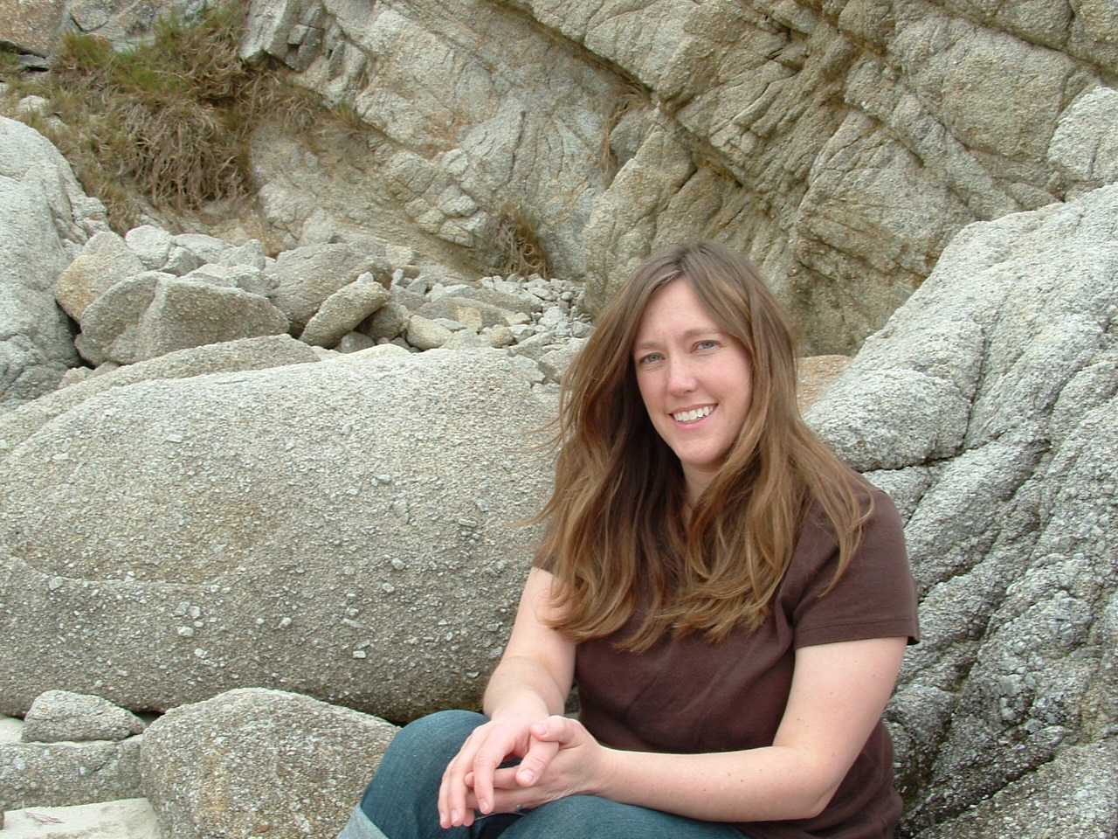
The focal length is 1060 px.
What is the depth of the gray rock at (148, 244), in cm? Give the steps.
Endpoints: (124, 237), (172, 237)
Real span ≈ 30.9 cm
Span in the image = 172 - 124 = 48 px
Depth = focal length × real span / span in the image = 1060 × 30.9 / 48 = 682.4 cm
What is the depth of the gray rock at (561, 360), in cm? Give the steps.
Endpoints: (576, 338), (548, 380)
Real span ≈ 24.5 cm
Span in the image = √((576 - 548)² + (380 - 338)²) = 50 px
Depth = focal length × real span / span in the image = 1060 × 24.5 / 50 = 519.4 cm
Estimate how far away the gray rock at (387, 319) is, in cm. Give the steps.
Endpoints: (366, 335), (406, 306)
Real span ≈ 25.8 cm
Span in the image = √((406 - 366)² + (335 - 306)²) = 49 px
Depth = focal length × real span / span in the image = 1060 × 25.8 / 49 = 558.1 cm
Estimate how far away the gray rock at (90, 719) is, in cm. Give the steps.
Endpoints: (24, 721), (143, 722)
Real span ≈ 26.9 cm
Span in the image = √((143 - 24)² + (722 - 721)²) = 119 px
Depth = focal length × real span / span in the image = 1060 × 26.9 / 119 = 239.6 cm
